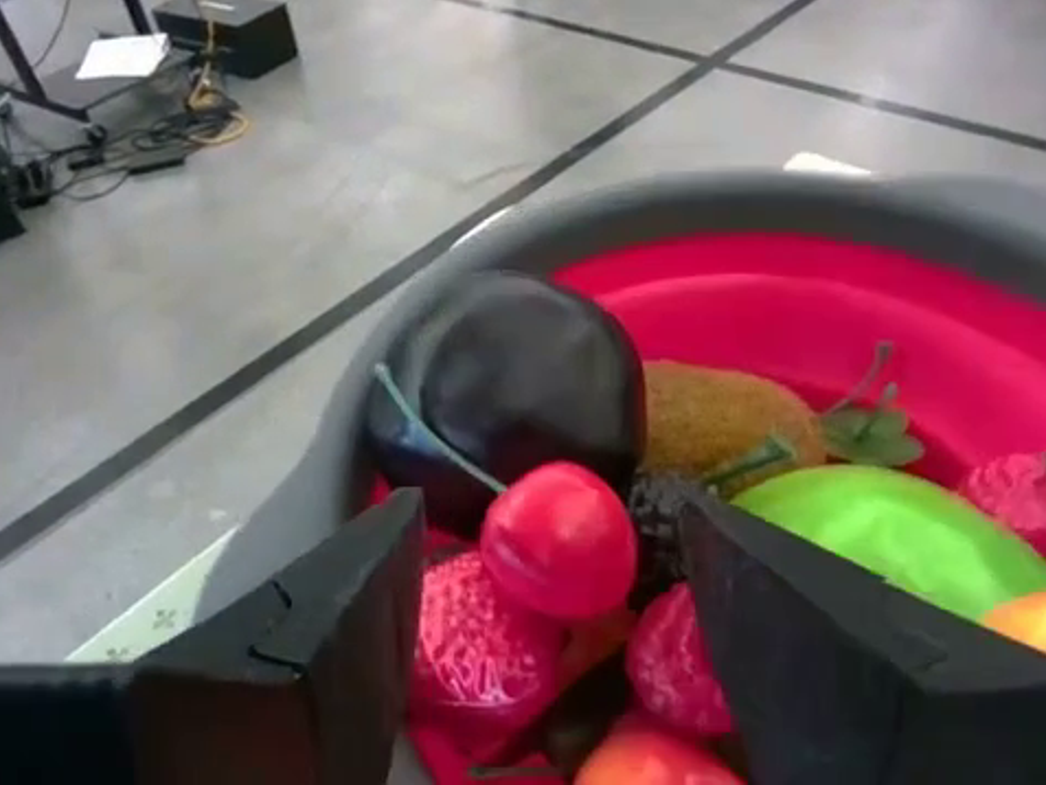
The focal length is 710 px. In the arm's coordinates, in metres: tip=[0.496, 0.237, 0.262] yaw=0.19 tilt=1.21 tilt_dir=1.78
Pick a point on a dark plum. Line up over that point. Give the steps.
Dark plum: pixel (518, 378)
Spot straight below the gripper: (556, 520)
Offset right in the image: about -0.005 m
Offset up in the image: about 0.031 m
Image right, in the arm's axes = (cos(yaw), sin(yaw)) = (cos(0.19), sin(0.19)) = (0.982, 0.189)
Image up, in the arm's axes = (-sin(yaw), cos(yaw)) = (-0.189, 0.982)
Move = offset right * image right + offset up * image up = -0.005 * (0.982, 0.189) + 0.031 * (-0.189, 0.982) = (-0.011, 0.029) m
Target = tip + move = (0.496, 0.237) + (-0.011, 0.029) = (0.485, 0.266) m
Length of the move = sqrt((-0.011)^2 + 0.029^2) = 0.031 m
Lined up already (within 0.02 m)? 0.031 >= 0.02, so no
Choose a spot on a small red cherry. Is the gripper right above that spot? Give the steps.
Small red cherry: pixel (555, 533)
Spot straight below the gripper: (556, 520)
Offset right in the image: about -0.001 m
Offset up in the image: about -0.003 m
Image right, in the arm's axes = (cos(yaw), sin(yaw)) = (cos(0.19), sin(0.19)) = (0.982, 0.189)
Image up, in the arm's axes = (-sin(yaw), cos(yaw)) = (-0.189, 0.982)
Move = offset right * image right + offset up * image up = -0.001 * (0.982, 0.189) + (-0.003) * (-0.189, 0.982) = (0.000, -0.003) m
Target = tip + move = (0.496, 0.237) + (0.000, -0.003) = (0.496, 0.234) m
Length of the move = sqrt(0.000^2 + (-0.003)^2) = 0.003 m
Lined up (within 0.02 m)? 0.003 < 0.02, so yes
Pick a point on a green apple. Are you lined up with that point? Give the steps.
Green apple: pixel (891, 533)
Spot straight below the gripper: (556, 520)
Offset right in the image: about 0.057 m
Offset up in the image: about 0.005 m
Image right, in the arm's axes = (cos(yaw), sin(yaw)) = (cos(0.19), sin(0.19)) = (0.982, 0.189)
Image up, in the arm's axes = (-sin(yaw), cos(yaw)) = (-0.189, 0.982)
Move = offset right * image right + offset up * image up = 0.057 * (0.982, 0.189) + 0.005 * (-0.189, 0.982) = (0.055, 0.016) m
Target = tip + move = (0.496, 0.237) + (0.055, 0.016) = (0.551, 0.253) m
Length of the move = sqrt(0.055^2 + 0.016^2) = 0.057 m
Lined up (within 0.02 m)? 0.057 >= 0.02, so no
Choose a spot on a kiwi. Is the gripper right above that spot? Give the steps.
Kiwi: pixel (726, 419)
Spot straight below the gripper: (556, 520)
Offset right in the image: about 0.043 m
Offset up in the image: about 0.051 m
Image right, in the arm's axes = (cos(yaw), sin(yaw)) = (cos(0.19), sin(0.19)) = (0.982, 0.189)
Image up, in the arm's axes = (-sin(yaw), cos(yaw)) = (-0.189, 0.982)
Move = offset right * image right + offset up * image up = 0.043 * (0.982, 0.189) + 0.051 * (-0.189, 0.982) = (0.033, 0.058) m
Target = tip + move = (0.496, 0.237) + (0.033, 0.058) = (0.529, 0.295) m
Length of the move = sqrt(0.033^2 + 0.058^2) = 0.067 m
Lined up (within 0.02 m)? 0.067 >= 0.02, so no
